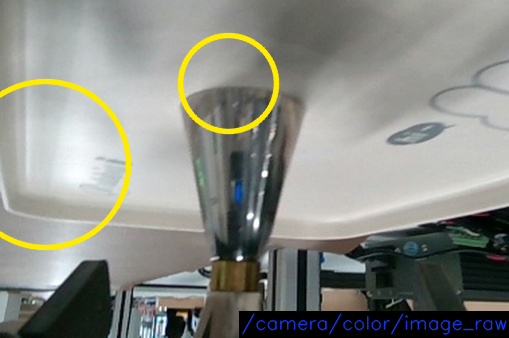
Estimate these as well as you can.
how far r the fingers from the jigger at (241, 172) 0.041 meters.
